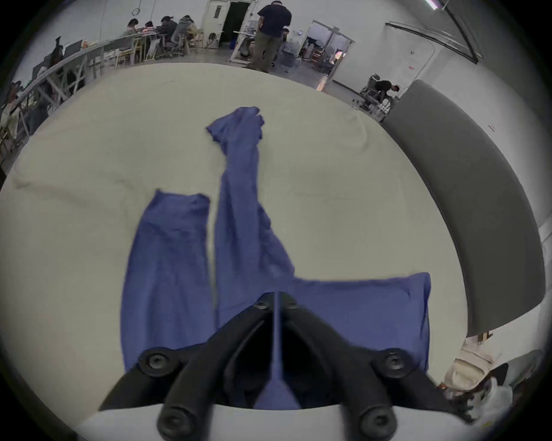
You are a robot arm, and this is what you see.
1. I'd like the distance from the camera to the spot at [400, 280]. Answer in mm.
Estimated at 254 millimeters.
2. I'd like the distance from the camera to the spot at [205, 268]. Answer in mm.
Estimated at 141 millimeters.
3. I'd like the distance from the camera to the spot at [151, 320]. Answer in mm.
Estimated at 117 millimeters.
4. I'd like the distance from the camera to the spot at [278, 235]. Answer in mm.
Estimated at 222 millimeters.
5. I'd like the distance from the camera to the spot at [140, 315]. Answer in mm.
Estimated at 114 millimeters.
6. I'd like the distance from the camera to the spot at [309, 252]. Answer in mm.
Estimated at 226 millimeters.
